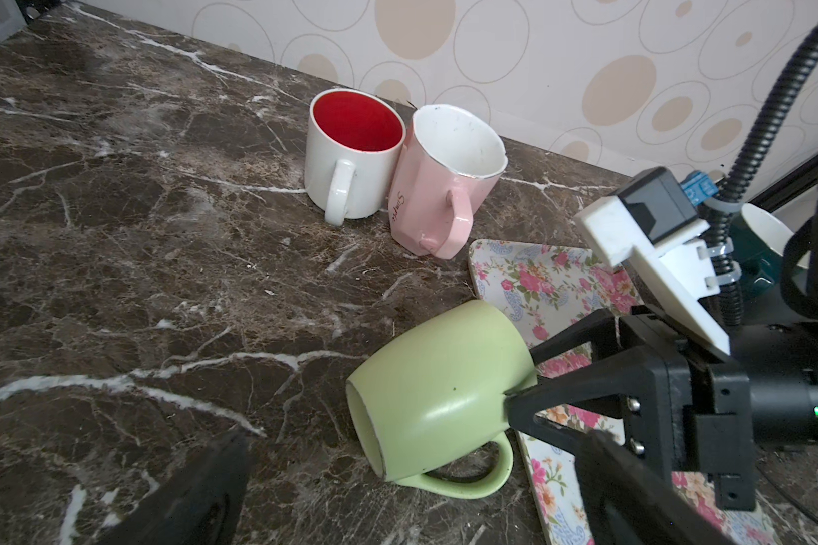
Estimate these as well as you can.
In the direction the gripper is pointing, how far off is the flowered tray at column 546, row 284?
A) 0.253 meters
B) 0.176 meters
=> A
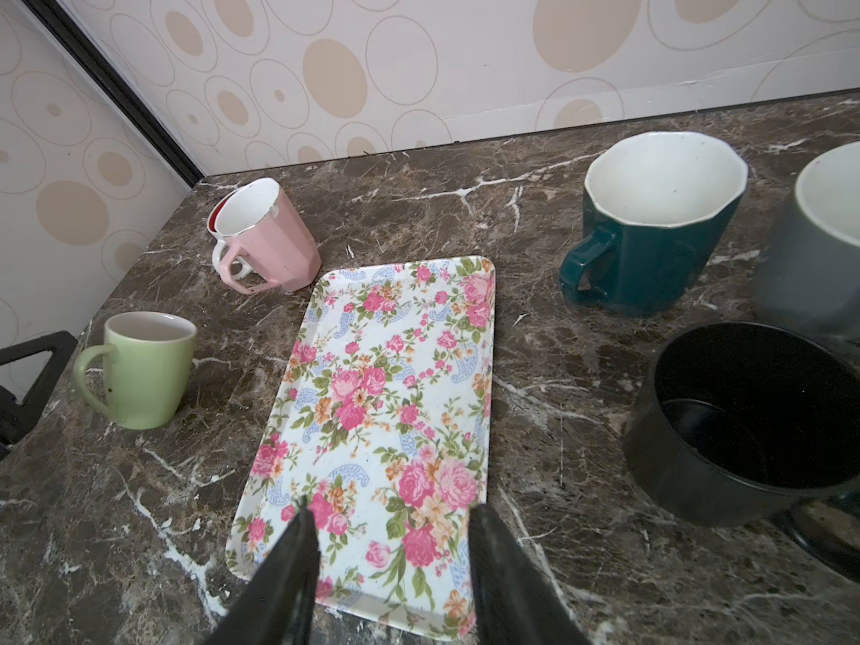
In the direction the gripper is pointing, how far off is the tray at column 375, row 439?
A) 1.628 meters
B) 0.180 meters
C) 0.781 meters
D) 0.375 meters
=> B
